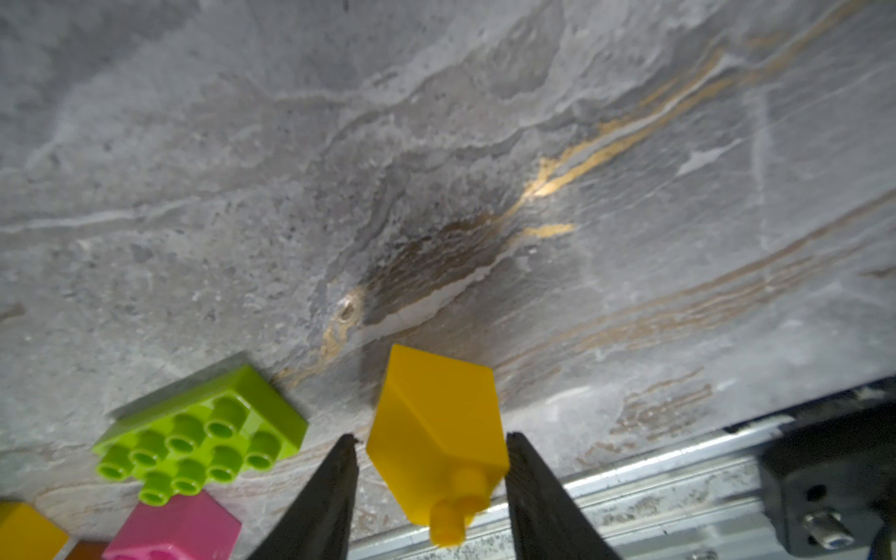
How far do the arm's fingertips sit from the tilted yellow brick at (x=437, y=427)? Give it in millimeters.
25

